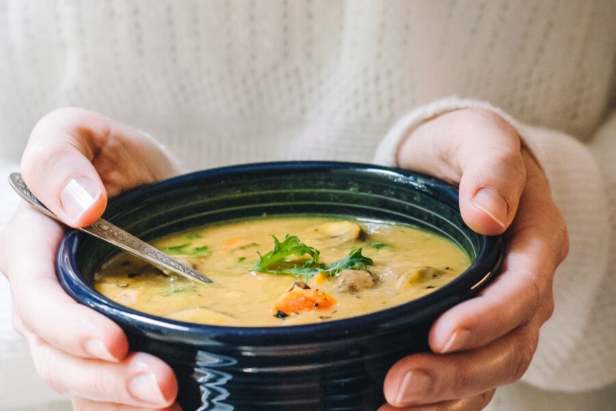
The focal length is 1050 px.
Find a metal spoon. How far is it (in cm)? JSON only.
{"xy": [113, 235], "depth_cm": 34.8}
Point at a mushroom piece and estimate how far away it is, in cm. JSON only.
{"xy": [416, 276], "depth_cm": 33.3}
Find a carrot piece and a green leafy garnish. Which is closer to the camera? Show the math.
Carrot piece: at (302, 301), depth ≈ 31.5 cm
Green leafy garnish: at (304, 264), depth ≈ 35.1 cm
Compare the depths: 31.5 < 35.1
Closer to the camera: carrot piece
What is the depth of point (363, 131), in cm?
50.8
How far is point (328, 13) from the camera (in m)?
0.496
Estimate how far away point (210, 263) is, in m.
0.364
